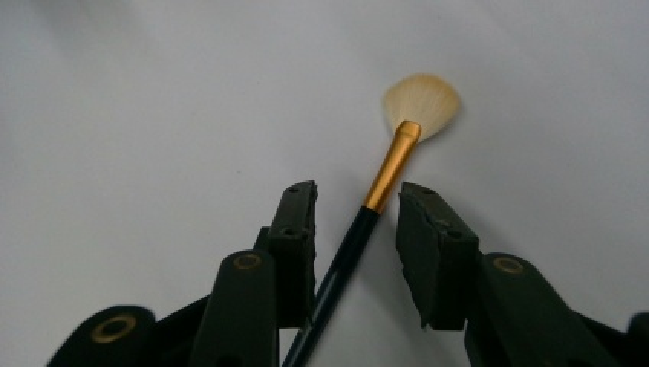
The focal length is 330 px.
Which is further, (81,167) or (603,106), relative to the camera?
(81,167)

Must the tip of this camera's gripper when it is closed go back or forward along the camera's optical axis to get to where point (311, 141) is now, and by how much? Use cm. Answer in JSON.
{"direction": "forward", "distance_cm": 2.0}

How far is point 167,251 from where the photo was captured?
135mm

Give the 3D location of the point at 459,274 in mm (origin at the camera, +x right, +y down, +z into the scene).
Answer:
(29, 19, 70)

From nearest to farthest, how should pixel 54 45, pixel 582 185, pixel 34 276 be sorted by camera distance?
pixel 582 185, pixel 34 276, pixel 54 45

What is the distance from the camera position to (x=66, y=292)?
0.14 m

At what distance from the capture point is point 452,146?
0.12 meters

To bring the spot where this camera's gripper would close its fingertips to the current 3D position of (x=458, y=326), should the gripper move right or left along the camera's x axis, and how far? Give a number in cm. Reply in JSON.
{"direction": "right", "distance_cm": 2.1}

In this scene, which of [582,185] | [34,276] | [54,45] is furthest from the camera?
[54,45]

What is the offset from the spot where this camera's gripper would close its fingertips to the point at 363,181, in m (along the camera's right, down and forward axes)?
(0.006, -0.007, 0.013)

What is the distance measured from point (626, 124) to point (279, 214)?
0.12m

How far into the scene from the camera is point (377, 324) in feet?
0.38

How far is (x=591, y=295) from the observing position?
104 millimetres

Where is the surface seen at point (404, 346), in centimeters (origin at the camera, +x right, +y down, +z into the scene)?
(2.7, 5.5, 11.1)

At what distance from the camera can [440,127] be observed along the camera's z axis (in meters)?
0.12

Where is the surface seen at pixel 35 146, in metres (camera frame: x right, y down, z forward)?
(-0.139, -0.018, 0.159)

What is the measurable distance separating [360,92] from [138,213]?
0.347 feet

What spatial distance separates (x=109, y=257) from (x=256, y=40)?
113 mm

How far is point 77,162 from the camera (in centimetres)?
15.2

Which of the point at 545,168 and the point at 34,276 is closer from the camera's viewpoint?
the point at 545,168

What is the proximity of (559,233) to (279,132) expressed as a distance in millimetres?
106

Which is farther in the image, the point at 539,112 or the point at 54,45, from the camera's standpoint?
the point at 54,45

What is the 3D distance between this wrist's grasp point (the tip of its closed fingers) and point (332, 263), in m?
0.02

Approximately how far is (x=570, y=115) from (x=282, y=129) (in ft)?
0.35

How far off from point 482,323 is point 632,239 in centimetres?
8.0

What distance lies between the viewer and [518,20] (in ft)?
0.42

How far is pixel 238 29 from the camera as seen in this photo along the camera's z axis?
15.0cm
